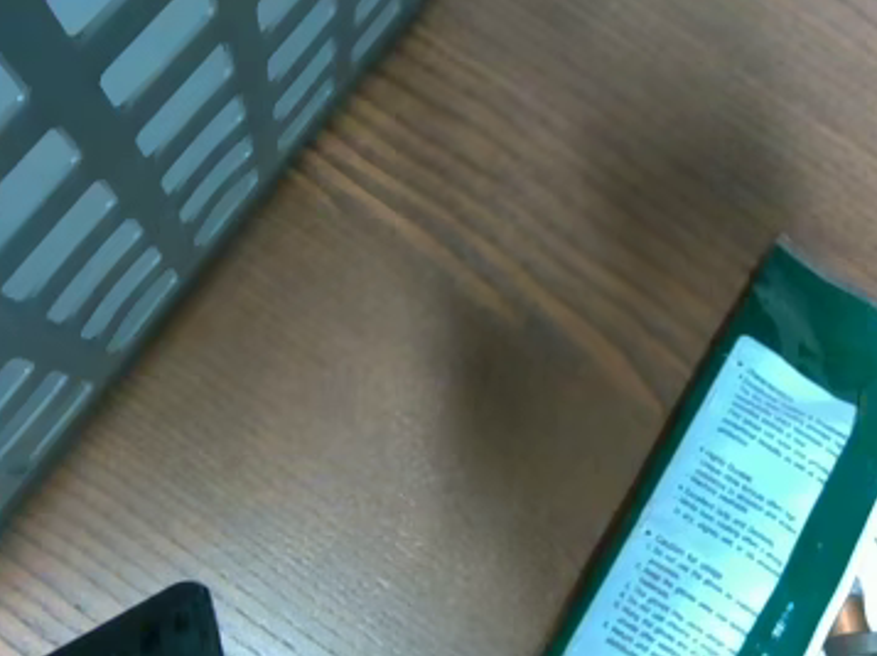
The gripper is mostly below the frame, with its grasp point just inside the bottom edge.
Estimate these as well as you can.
What move in the plane at right angles to the fingers makes the tool tip face the grey basket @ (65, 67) head-on, in inches?
Just 3 inches to the left and 2 inches up.
Report fingertip-to-package range. Measure in inches.
8 inches, roughly.
